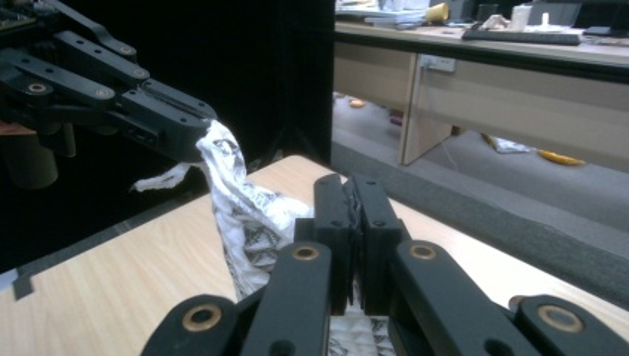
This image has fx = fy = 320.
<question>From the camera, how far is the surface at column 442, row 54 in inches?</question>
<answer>The distance from the camera to the surface at column 442, row 54 is 43 in.</answer>
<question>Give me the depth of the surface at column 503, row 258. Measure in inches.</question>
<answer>Measured from the camera, the surface at column 503, row 258 is 19 in away.</answer>
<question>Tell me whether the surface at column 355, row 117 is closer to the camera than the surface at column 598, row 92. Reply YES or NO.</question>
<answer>NO.</answer>
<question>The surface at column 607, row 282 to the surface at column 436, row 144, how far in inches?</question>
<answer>Measured point to point, the surface at column 607, row 282 and the surface at column 436, row 144 are 42 in apart.</answer>
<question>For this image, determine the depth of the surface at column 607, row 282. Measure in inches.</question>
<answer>The surface at column 607, row 282 is at a depth of 46 in.</answer>
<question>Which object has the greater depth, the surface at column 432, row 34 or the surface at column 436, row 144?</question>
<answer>Ranking the surface at column 432, row 34 and the surface at column 436, row 144 by depth, the farther comes out as the surface at column 436, row 144.</answer>
